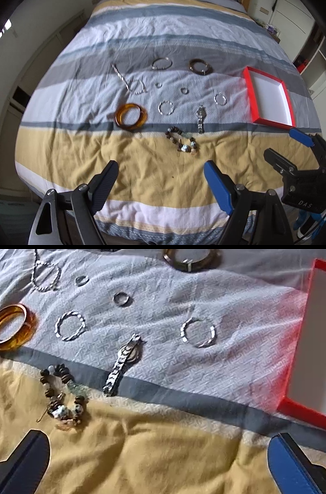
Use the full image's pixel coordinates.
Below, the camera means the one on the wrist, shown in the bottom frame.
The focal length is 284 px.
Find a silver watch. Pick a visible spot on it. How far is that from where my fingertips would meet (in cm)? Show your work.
Where the fingertips would meet: pixel (160, 433), depth ≈ 12.9 cm
Silver watch: pixel (123, 358), depth ≈ 31.3 cm
Ahead = object depth - fingertip depth = 31.3 - 12.9 = 18.4 cm
Right of the fingertips ≈ -4.0 cm
Down from the fingertips ≈ -3.3 cm
Total distance = √(ahead² + right² + down²) = √(18.4² + (-4.0)² + (-3.3)²) = 19.1 cm
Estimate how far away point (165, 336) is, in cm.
32.5
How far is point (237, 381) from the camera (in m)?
0.288
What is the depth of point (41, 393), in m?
0.304
